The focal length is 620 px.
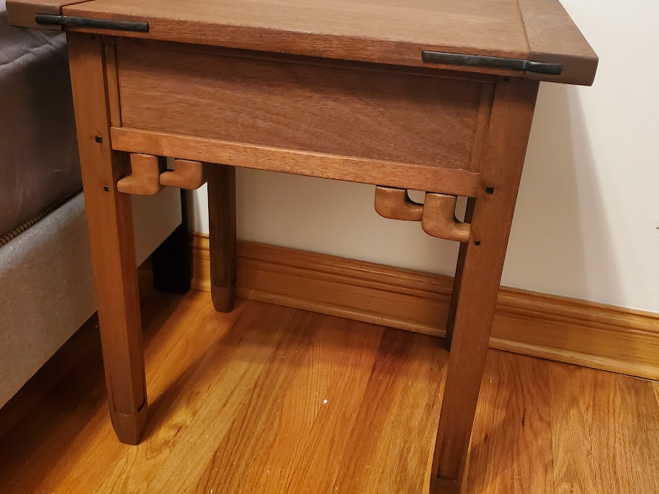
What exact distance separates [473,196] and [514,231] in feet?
1.49

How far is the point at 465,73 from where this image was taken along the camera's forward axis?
0.57 meters

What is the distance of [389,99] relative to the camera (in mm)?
600

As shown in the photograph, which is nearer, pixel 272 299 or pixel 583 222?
pixel 583 222

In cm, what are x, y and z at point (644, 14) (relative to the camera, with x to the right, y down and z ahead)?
(44, -33, 86)

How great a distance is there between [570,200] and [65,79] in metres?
0.76

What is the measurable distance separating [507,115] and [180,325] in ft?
2.44

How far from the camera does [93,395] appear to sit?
950mm

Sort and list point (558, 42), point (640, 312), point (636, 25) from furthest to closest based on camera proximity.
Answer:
point (640, 312) > point (636, 25) > point (558, 42)

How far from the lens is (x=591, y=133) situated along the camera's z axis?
943mm

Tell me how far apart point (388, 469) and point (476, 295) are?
32 cm

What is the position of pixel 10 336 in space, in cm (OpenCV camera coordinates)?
(-36, 10, 70)

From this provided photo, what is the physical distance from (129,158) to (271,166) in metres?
0.19

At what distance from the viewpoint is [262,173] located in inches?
43.8

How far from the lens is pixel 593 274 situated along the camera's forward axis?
1.04 m

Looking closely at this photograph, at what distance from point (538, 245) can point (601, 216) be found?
109mm

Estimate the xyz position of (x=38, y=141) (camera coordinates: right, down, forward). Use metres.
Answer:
(-0.35, -0.13, 0.74)

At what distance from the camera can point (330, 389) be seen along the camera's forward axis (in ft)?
3.23

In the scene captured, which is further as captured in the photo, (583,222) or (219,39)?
(583,222)

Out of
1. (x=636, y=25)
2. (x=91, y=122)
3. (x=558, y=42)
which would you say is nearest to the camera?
(x=558, y=42)

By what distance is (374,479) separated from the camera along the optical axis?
0.83 m

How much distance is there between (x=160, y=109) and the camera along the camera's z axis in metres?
0.66

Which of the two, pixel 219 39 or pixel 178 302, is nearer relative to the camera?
pixel 219 39
